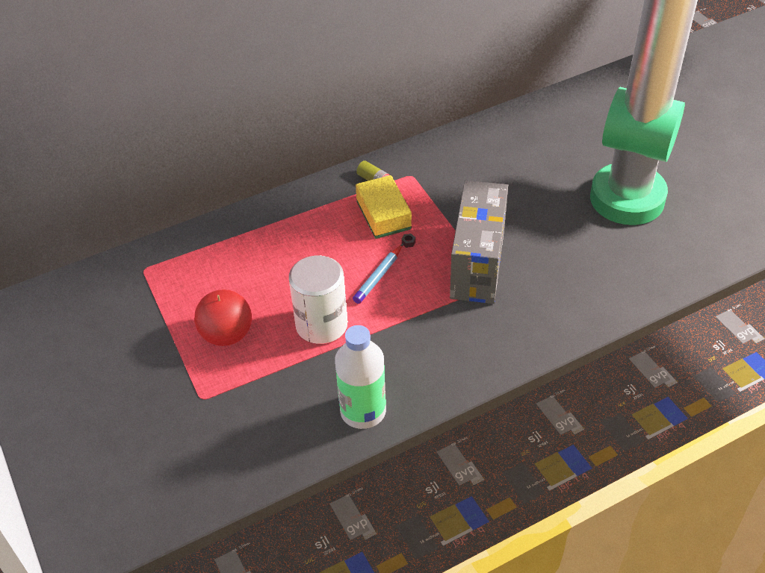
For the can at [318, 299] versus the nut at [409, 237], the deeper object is the nut.
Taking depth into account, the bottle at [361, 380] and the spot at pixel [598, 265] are 0.46 m apart.
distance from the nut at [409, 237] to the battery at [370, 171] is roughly 0.15 m
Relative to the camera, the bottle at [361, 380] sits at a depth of 1.22 m.
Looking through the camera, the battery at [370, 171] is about 1.59 m away.
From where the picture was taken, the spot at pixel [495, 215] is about 1.41 m away.
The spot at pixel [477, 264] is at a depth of 1.37 m.
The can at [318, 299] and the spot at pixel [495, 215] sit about 0.29 m from each other.
